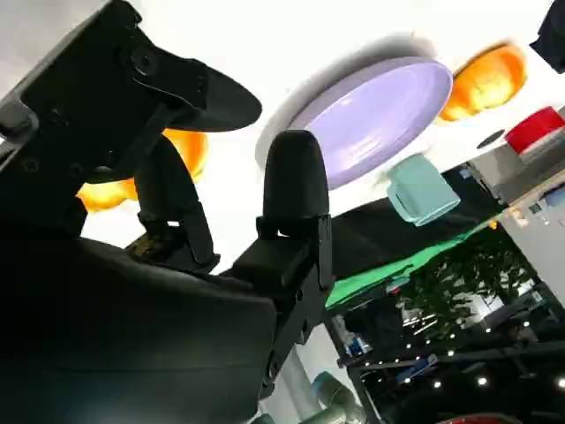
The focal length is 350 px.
Where along the depth axis is the point at (440, 326), counting from the camera, in metres? Number only. -> 4.04
So how far away from us is the point at (562, 283) in this picture, in metres? Number only. -> 2.21
In terms of distance from the camera, by what margin does the point at (480, 279) exceed the point at (508, 160), in metres? Number only. -> 1.90
Which has the larger distance to the camera, the point at (552, 374) or the point at (385, 45)? -> point at (552, 374)
What's the spatial distance between the point at (531, 212) and the point at (385, 45), in metres? Number only. -> 2.46
depth from camera for the point at (531, 212)
Report lengths in metres. Number only. -> 2.20
